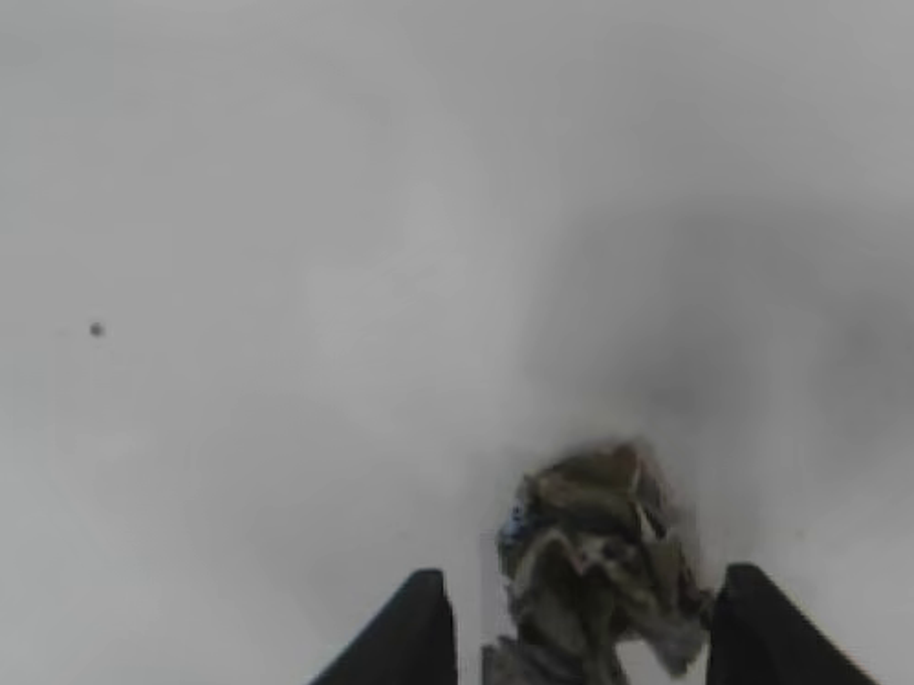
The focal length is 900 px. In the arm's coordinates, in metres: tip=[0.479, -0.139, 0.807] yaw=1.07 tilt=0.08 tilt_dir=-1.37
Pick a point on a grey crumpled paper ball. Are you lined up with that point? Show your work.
Grey crumpled paper ball: pixel (583, 625)
Spot straight below the gripper: (577, 593)
Error right in the picture ≈ 0.000 m
Error up in the picture ≈ -0.001 m
Picture right, in the arm's axes = (cos(yaw), sin(yaw)) = (cos(1.07), sin(1.07)) = (0.480, 0.877)
Picture up, in the arm's axes = (-sin(yaw), cos(yaw)) = (-0.877, 0.480)
Move = error right × picture right + error up × picture up = 0.000 × (0.480, 0.877) + (-0.001) × (-0.877, 0.480) = (0.001, 0.000) m
Target = tip + move = (0.479, -0.139) + (0.001, 0.000) = (0.480, -0.139) m
Distance to move = √(0.001² + 0.000²) = 0.001 m
Lined up (within 0.02 m)? 0.001 < 0.02, so yes
